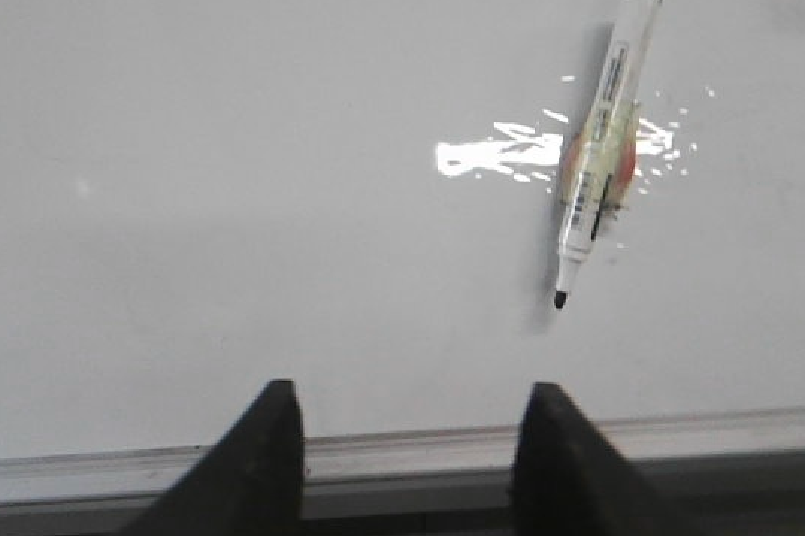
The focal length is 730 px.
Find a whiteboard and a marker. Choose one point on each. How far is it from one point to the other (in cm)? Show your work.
Whiteboard: pixel (245, 145), depth: about 31.7 cm
Marker: pixel (598, 164), depth: about 29.8 cm
Difference across the image: about 14.7 cm
Depth difference = 31.7 - 29.8 = 1.9 cm
Straight-line distance = sqrt(difference across the image^2 + depth difference^2) = sqrt(14.7^2 + 1.9^2) = 14.8 cm
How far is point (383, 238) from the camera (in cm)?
31.9
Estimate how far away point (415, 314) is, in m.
0.32
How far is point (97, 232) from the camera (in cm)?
31.6
